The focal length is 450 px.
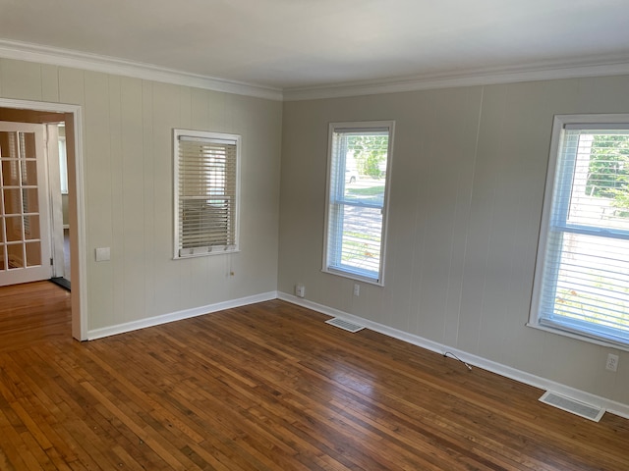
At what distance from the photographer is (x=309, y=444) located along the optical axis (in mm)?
2754

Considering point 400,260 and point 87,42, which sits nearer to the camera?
point 87,42

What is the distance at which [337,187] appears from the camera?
493cm

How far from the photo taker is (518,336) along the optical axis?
12.2 feet

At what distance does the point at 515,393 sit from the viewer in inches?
139

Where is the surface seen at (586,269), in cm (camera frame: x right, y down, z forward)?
(203, 25, 338)

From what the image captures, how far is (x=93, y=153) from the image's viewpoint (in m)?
3.97

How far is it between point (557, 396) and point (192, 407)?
2.75m

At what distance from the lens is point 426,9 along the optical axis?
7.61 feet

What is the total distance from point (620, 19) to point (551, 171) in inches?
50.4

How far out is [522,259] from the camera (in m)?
3.64

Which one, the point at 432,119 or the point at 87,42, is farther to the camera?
the point at 432,119

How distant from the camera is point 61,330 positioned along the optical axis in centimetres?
436

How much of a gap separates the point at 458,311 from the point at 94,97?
3.71 metres

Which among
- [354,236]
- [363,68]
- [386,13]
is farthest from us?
[354,236]

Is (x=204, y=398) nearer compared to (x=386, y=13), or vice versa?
(x=386, y=13)

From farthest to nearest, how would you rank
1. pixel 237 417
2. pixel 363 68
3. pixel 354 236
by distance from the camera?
pixel 354 236 > pixel 363 68 > pixel 237 417

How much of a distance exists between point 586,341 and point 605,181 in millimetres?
1198

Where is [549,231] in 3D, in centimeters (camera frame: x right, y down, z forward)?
(182, -3, 350)

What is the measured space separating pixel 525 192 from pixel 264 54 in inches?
90.7

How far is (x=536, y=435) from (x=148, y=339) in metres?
3.29

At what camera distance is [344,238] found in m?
4.96

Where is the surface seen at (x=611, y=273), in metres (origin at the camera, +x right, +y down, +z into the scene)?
(2.14, 0.27, 3.27)
